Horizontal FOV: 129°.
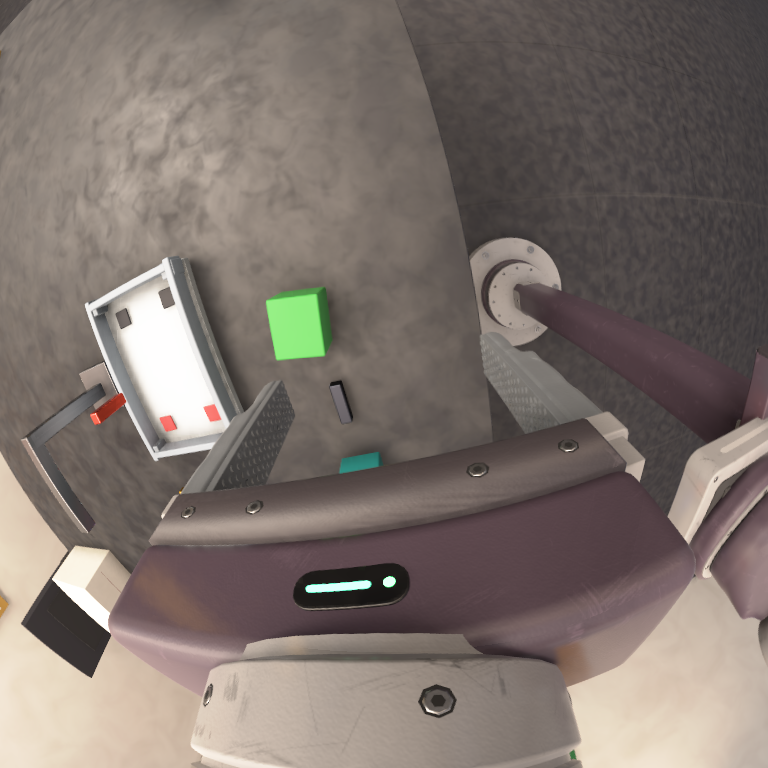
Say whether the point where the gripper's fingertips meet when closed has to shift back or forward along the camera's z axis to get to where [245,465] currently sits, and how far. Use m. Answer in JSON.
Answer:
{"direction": "back", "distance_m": 0.061}

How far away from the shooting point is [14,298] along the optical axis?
318mm

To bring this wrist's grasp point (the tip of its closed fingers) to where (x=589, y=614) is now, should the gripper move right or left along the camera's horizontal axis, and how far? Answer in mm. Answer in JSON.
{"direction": "right", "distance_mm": 28}

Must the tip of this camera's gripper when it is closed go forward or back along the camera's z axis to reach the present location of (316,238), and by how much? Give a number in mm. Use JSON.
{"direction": "forward", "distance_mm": 134}

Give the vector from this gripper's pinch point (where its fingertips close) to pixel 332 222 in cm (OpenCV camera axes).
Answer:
(-5.1, -15.7, 12.7)

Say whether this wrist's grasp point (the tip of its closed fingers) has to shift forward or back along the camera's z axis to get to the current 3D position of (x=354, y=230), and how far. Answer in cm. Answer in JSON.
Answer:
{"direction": "forward", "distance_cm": 13.1}

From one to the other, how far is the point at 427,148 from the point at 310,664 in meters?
0.369

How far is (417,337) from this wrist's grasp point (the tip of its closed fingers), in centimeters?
18.7

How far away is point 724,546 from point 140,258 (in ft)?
2.096

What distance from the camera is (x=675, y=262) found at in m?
0.977

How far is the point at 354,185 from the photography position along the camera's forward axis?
0.976ft

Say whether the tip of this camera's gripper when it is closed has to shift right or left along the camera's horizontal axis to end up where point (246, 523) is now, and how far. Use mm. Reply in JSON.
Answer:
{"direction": "left", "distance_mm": 30}

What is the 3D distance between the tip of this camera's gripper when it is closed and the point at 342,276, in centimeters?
18.8

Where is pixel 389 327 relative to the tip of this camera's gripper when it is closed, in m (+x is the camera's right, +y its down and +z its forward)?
(0.006, -0.056, 0.173)

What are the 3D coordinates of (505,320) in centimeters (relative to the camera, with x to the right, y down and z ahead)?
(37.2, -19.4, 98.9)

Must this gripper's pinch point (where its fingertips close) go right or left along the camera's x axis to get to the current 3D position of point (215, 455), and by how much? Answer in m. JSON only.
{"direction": "left", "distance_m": 0.066}

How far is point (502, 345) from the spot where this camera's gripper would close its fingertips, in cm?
6.6

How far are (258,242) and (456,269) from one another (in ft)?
0.682

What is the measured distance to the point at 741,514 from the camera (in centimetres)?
13.7

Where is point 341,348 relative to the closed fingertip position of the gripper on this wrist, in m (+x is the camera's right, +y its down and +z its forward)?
(-0.046, -0.035, 0.182)
